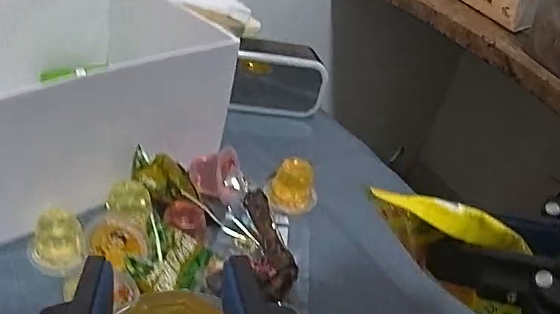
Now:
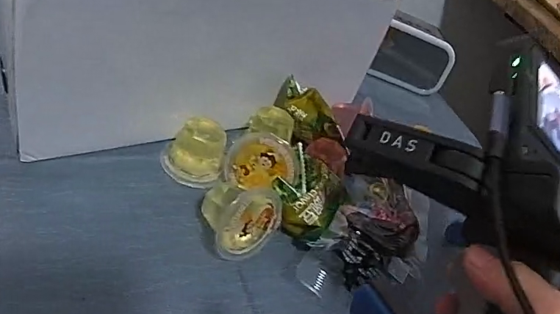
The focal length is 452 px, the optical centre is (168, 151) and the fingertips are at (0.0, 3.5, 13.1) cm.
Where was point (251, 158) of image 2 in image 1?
[105, 240]
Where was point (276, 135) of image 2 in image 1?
[129, 210]
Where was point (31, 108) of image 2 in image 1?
out of view
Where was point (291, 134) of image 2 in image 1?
[150, 202]
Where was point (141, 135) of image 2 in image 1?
[7, 233]
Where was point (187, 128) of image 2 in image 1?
[40, 224]
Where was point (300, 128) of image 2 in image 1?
[155, 196]
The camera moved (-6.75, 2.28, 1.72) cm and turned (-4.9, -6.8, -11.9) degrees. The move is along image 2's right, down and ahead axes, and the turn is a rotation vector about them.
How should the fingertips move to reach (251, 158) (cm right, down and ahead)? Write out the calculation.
In image 1: (105, 240)
Lens distortion: small
Corrected for the turn = (105, 240) rotated by (4.9, 6.8, 11.9) degrees = (147, 191)
Parallax in x = 147 - 251 = -104 px
Pixels from centre = 147 - 168 = -21 px
Depth = (focal length · move right - pixels from centre · move ahead) / parallax = (452 · (-6.75) - (-21) · 1.72) / (-104) = (-3051 - (-36.12)) / (-104) = -3014.88 / (-104) = 29.0 cm
Right of the camera = (x - centre x) · depth / focal length = (251 - 168) · 29.0 / 452 = 5.3 cm
Down from the camera = (y - centre y) · depth / focal length = (158 - 151) · 29.0 / 452 = 0.4 cm
Offset = (right, down, depth) - fingertips = (5.3, 0.4, 29.0) - (0.0, 3.5, 13.1) = (5.3, -3.1, 15.9) cm
Is that point where the fingertips would close? no
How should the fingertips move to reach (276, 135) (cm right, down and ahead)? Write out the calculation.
In image 1: (129, 210)
Lens distortion: small
Corrected for the turn = (129, 210) rotated by (4.9, 6.8, 11.9) degrees = (175, 167)
Parallax in x = 175 - 276 = -101 px
Pixels from centre = 175 - 168 = 7 px
Depth = (focal length · move right - pixels from centre · move ahead) / parallax = (452 · (-6.75) - 7 · 1.72) / (-101) = (-3051 - 12.04) / (-101) = -3063.04 / (-101) = 30.3 cm
Right of the camera ≈ 7.4 cm
Down from the camera ≈ -1.1 cm
Offset = (right, down, depth) - fingertips = (7.4, -1.1, 30.3) - (0.0, 3.5, 13.1) = (7.4, -4.6, 17.2) cm
Is that point where the fingertips would close? no
